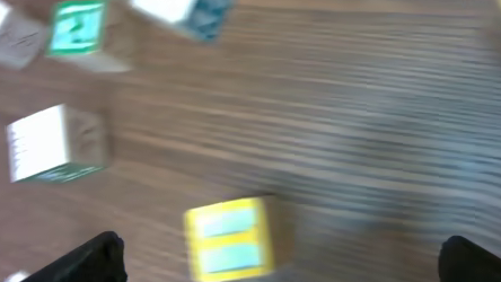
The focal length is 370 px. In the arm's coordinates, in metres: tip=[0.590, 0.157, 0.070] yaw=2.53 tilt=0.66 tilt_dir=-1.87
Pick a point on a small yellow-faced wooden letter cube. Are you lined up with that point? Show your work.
Small yellow-faced wooden letter cube: at (229, 240)
Spot straight below the gripper: (329, 226)
Gap right in the picture ≈ -0.035 m
Gap up in the picture ≈ -0.004 m
Picture right, in the arm's axes = (cos(yaw), sin(yaw)) = (cos(2.53), sin(2.53)) = (-0.819, 0.574)
Picture up, in the arm's axes = (-sin(yaw), cos(yaw)) = (-0.574, -0.819)
Move = gap right × picture right + gap up × picture up = -0.035 × (-0.819, 0.574) + (-0.004) × (-0.574, -0.819) = (0.031, -0.017) m
New position = tip + move = (0.590, 0.157) + (0.031, -0.017) = (0.621, 0.140) m
Distance to move = √(0.031² + (-0.017)²) = 0.035 m
Lined up (within 0.02 m)? 0.035 ≥ 0.02, so no
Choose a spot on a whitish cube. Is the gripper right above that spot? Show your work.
Whitish cube: at (53, 141)
Spot straight below the gripper: (329, 226)
Gap right in the picture ≈ -0.131 m
Gap up in the picture ≈ 0.039 m
Picture right, in the arm's axes = (cos(yaw), sin(yaw)) = (cos(2.53), sin(2.53)) = (-0.819, 0.574)
Picture up, in the arm's axes = (-sin(yaw), cos(yaw)) = (-0.574, -0.819)
Move = gap right × picture right + gap up × picture up = -0.131 × (-0.819, 0.574) + 0.039 × (-0.574, -0.819) = (0.085, -0.107) m
New position = tip + move = (0.590, 0.157) + (0.085, -0.107) = (0.675, 0.050) m
Distance to move = √(0.085² + (-0.107)²) = 0.137 m
Lined up (within 0.02 m)? 0.137 ≥ 0.02, so no
